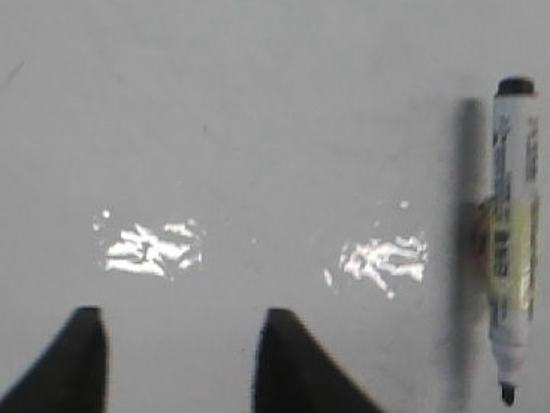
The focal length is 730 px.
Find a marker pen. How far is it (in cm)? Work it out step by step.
Location: (513, 204)
Endpoints: (506, 404), (518, 78)
Span in pixels = sqrt((518 - 506)^2 + (404 - 78)^2) = 326 px
Actual span ≈ 13.5 cm
Depth = focal length * actual span / span in pixels = 730 * 13.5 / 326 = 30.2 cm
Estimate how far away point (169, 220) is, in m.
0.26
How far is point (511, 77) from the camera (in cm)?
31.3
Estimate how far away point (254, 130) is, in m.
0.27
